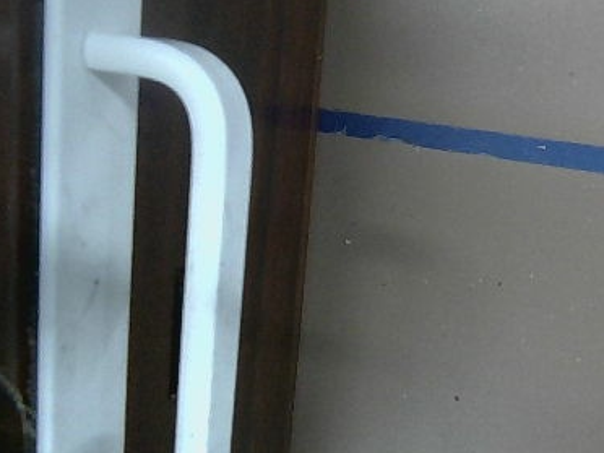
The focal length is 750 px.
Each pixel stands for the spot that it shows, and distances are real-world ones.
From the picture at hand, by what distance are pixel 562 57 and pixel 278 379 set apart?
0.544ft

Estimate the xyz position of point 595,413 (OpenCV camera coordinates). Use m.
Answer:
(0.113, 0.072, 0.286)

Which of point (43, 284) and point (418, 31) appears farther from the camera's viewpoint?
point (418, 31)

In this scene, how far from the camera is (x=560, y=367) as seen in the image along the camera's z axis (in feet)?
0.945

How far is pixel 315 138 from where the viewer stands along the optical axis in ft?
0.999

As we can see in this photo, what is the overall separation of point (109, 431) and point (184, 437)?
0.025 metres

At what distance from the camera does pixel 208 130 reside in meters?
0.142

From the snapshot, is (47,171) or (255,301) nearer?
(47,171)

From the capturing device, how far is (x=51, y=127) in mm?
144

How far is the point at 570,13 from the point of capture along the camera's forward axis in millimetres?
264

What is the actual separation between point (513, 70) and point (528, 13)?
0.021m

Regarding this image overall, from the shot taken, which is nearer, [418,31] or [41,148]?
[41,148]

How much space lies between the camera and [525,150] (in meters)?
0.278

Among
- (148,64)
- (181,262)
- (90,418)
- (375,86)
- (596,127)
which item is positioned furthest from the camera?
(375,86)

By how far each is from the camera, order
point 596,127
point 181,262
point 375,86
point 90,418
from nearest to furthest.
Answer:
point 90,418 → point 181,262 → point 596,127 → point 375,86

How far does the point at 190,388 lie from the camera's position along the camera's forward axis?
154 mm

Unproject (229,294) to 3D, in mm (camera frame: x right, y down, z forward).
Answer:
(-14, 14, 153)

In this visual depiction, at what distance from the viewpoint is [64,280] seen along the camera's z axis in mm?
152

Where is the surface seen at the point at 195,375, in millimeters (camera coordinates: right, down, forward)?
(-21, 30, 153)

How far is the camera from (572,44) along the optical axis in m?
0.266

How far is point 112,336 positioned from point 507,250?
17.0cm

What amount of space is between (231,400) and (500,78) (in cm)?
17.2

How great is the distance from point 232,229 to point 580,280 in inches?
6.97
